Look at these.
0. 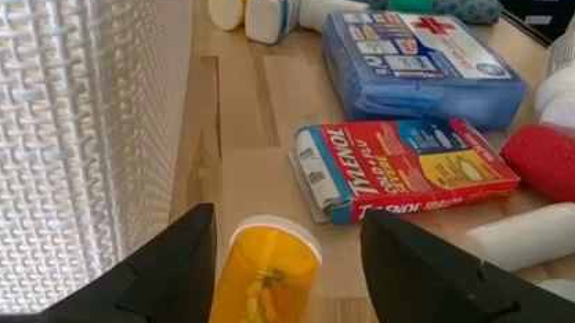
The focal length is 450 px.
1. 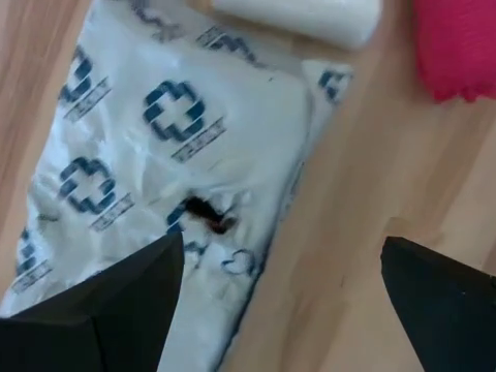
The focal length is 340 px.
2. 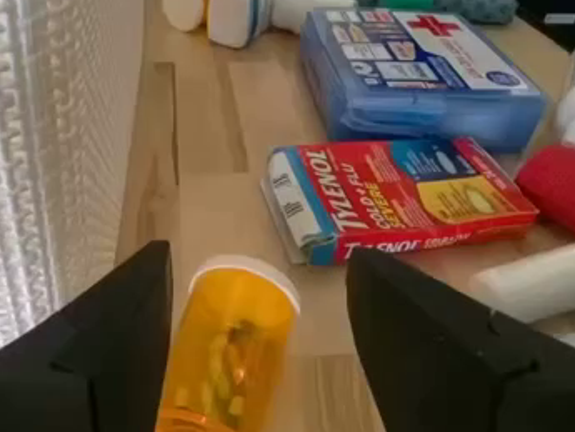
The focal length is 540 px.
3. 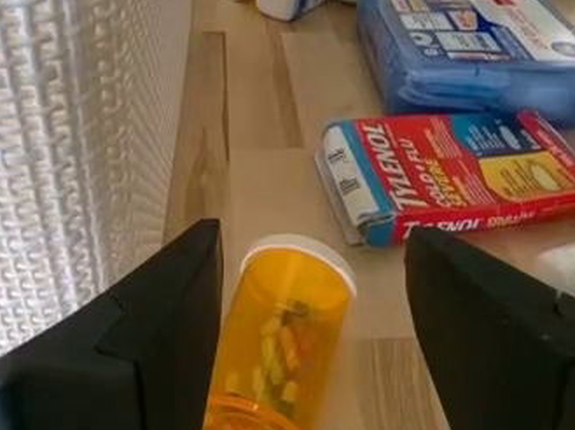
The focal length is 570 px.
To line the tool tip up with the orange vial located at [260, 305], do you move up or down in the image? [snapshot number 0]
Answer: Down
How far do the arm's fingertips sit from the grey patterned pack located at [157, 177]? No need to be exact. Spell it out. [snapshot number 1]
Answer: Six centimetres
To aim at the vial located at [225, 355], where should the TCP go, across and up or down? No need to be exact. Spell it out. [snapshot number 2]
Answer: Left zero centimetres, down nine centimetres
